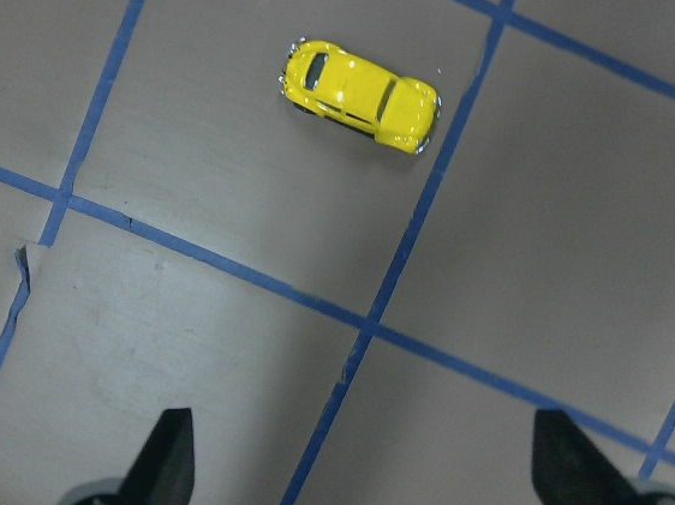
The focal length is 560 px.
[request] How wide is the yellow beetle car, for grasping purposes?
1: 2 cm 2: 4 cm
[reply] 2
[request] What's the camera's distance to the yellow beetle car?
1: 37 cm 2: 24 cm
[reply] 1
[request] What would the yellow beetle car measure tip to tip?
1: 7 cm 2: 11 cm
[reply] 2
